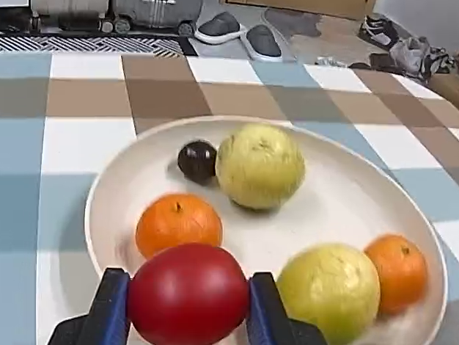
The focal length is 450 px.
Input: If a tool must reach the red tomato near column 190, row 294 from the side not facing the large yellow-green fruit near column 328, row 288, is that right or left, from the camera's view?
[A] right [B] left
Output: [B] left
Input: Is `depth(the red tomato near column 190, row 294) - depth(the large yellow-green fruit near column 328, row 288)` positive or negative?
[A] negative [B] positive
Output: [A] negative
Input: If the image's left-right axis were kept as is, which side of the large yellow-green fruit near column 328, row 288 would the red tomato near column 190, row 294 be on: left or right?
[A] right [B] left
Output: [B] left
Input: Hooking the plate near column 344, row 201 and towing it rightward across the picture would take it which way, toward the centre or away from the centre?
[A] away from the centre [B] toward the centre
Output: [A] away from the centre
